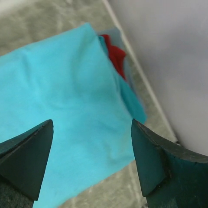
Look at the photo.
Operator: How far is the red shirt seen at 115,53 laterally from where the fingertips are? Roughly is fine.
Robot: I'd say 3 centimeters right.
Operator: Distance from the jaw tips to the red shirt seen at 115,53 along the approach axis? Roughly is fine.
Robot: 15 centimeters or so.
